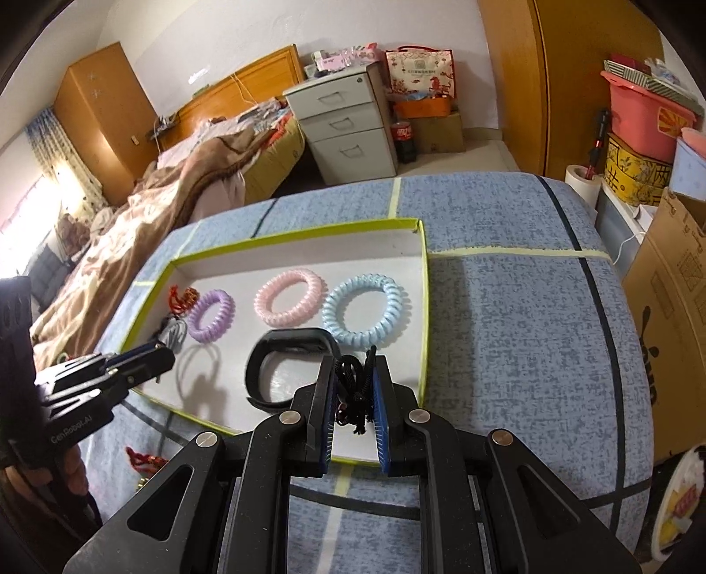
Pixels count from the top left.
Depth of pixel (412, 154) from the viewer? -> 126.7 centimeters or so.
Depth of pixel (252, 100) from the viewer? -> 129.7 centimeters or so.
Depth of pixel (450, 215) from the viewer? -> 21.1 centimeters or so.
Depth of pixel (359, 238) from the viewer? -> 19.7 centimeters or so.
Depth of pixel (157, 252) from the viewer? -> 37.6 centimeters or so.
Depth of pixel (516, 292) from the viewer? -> 15.2 centimeters or so.
